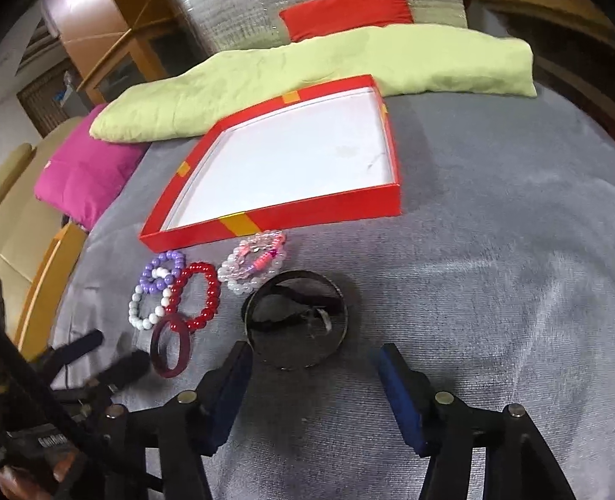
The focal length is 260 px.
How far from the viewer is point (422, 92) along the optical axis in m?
0.310

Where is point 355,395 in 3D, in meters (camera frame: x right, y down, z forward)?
(0.025, 0.075, 0.119)

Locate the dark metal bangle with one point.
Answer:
(296, 320)

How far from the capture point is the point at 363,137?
0.833 ft

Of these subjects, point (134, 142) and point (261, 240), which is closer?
point (261, 240)

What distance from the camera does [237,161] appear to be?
31.2 centimetres

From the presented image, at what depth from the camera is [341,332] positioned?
0.143m

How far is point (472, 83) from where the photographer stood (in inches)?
10.74

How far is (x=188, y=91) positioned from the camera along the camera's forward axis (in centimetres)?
40.2

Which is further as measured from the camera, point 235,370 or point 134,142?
point 134,142

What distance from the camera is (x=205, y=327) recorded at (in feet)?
0.581

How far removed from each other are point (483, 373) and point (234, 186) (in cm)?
27.7

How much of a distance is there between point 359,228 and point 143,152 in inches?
23.39

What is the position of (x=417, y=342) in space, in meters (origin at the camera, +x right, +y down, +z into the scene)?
(0.059, 0.049, 0.125)

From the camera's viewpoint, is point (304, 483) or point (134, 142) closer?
point (304, 483)

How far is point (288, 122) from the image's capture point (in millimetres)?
336

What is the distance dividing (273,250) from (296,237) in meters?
0.024

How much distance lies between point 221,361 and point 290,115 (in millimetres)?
341
